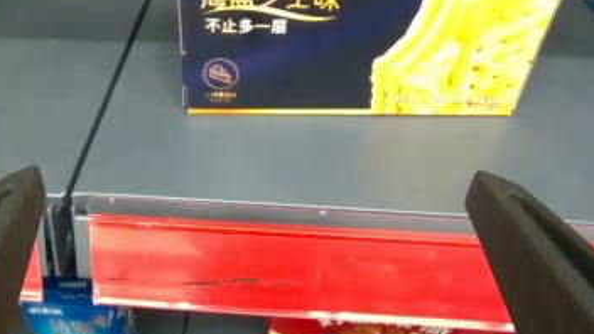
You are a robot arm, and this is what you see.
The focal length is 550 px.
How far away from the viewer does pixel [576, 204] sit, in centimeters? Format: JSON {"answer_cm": 23.8}
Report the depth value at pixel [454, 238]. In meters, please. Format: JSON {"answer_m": 0.224}
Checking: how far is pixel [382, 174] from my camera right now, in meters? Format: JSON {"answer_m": 0.242}
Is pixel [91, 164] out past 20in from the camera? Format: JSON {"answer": false}
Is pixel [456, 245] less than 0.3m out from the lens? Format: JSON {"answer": true}
